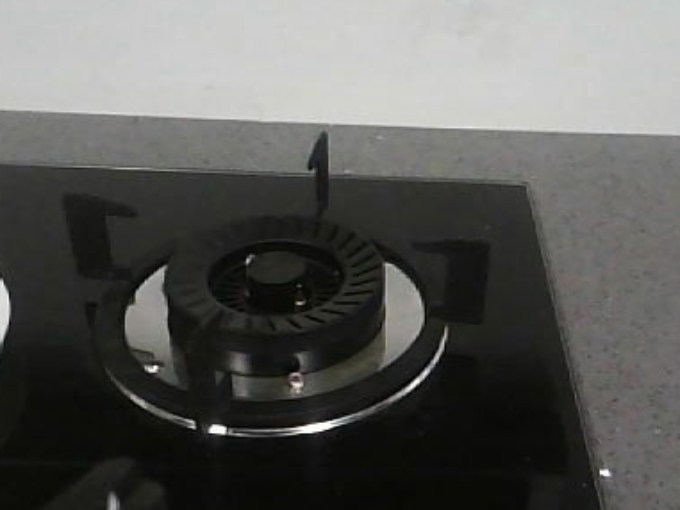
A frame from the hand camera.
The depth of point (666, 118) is 68.2 centimetres.
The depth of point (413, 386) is 41.4 centimetres.
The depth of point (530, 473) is 36.9 centimetres.
